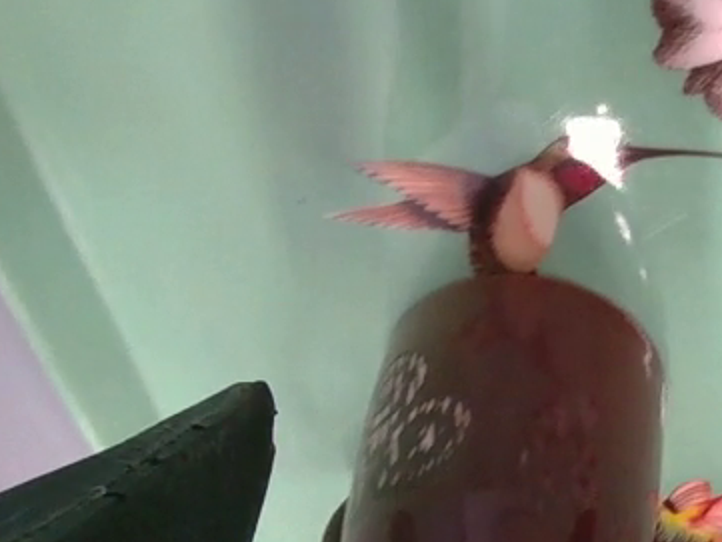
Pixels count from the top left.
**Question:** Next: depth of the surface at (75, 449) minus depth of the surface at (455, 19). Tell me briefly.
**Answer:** Close to 0.07 m.

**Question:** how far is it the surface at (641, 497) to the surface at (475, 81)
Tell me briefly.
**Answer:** I'd say 0.09 m.

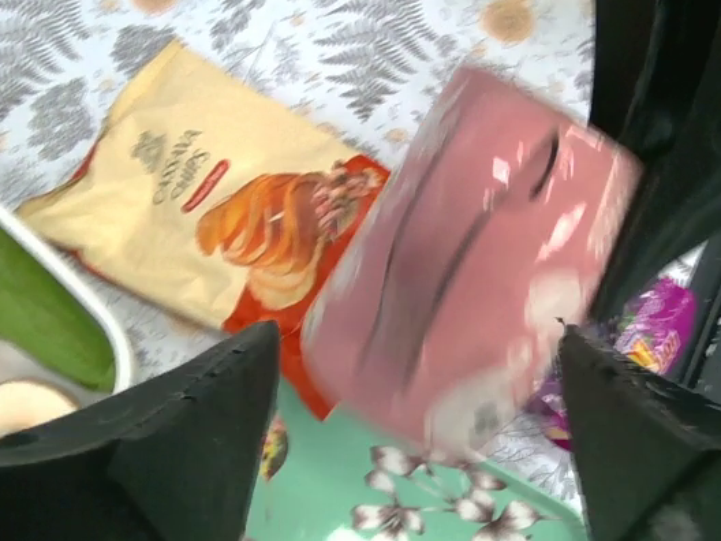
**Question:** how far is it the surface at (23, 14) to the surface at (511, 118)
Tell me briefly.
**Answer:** I'd say 0.53 m.

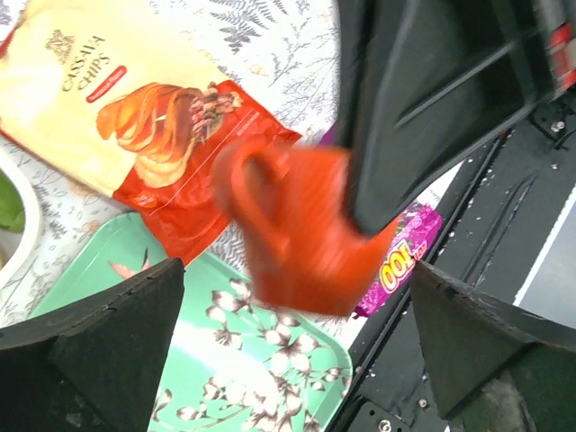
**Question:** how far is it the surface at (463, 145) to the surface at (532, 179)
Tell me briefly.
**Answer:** I'd say 0.45 m.

